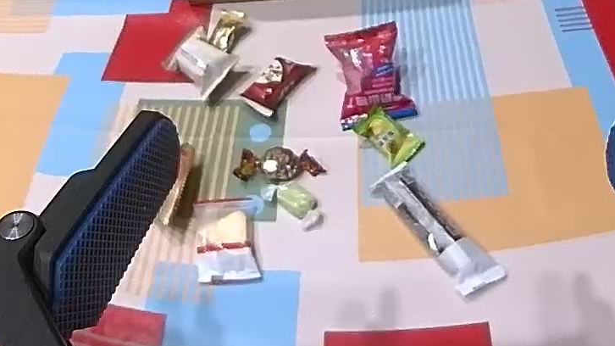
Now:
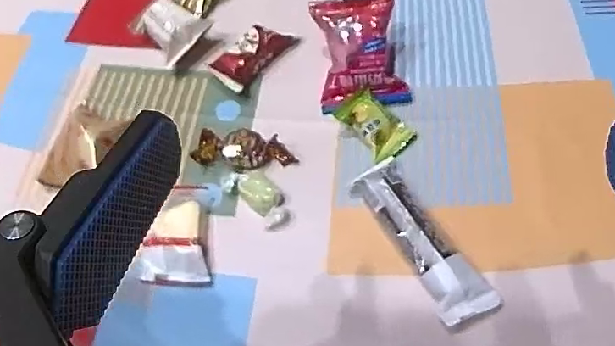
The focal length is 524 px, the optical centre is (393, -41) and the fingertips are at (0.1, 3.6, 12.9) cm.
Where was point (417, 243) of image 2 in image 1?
[432, 230]
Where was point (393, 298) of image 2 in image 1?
[415, 277]
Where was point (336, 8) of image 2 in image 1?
[349, 40]
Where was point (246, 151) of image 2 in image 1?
[281, 165]
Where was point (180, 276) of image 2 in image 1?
[233, 274]
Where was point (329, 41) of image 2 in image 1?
[344, 68]
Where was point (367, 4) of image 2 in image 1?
[374, 35]
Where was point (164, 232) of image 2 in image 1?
[217, 240]
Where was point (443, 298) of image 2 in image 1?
[457, 274]
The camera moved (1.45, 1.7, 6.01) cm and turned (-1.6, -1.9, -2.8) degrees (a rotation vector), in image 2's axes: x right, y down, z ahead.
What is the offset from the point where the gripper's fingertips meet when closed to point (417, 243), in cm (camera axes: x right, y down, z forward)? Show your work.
Same point in image 1: (432, 230)
Lens distortion: too large to triangulate
Depth ~ 24.1 cm
Right of the camera ~ 1.2 cm
Down from the camera ~ 14.6 cm
From the fingertips = (right, down, depth) - fingertips = (1.2, 14.6, 24.1) - (0.1, 3.6, 12.9) = (1.1, 11.0, 11.2) cm
If I closed now, would that point be between the fingertips? no
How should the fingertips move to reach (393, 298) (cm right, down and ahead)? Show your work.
Same point in image 1: (415, 277)
Lens distortion: noticeable, but triangulation still works here
Corrected for the turn = (415, 277) rotated by (1.6, 1.9, 2.8) degrees = (417, 259)
Disparity in y = 259 - 298 = -39 px
Pixels from centre = 259 - (-41) = 300 px
Depth = (focal length * move down - pixels from centre * move ahead) / disparity = (524 * 1.7 - 300 * 6.01) / (-39) = (890.8 - 1803) / (-39) = -912.2 / (-39) = 23.4 cm
Right of the camera ~ 0.0 cm
Down from the camera ~ 17.8 cm
From the fingertips = (right, down, depth) - fingertips = (0.0, 17.8, 23.4) - (0.1, 3.6, 12.9) = (-0.1, 14.2, 10.5) cm
If I closed now, would that point be between the fingertips? no
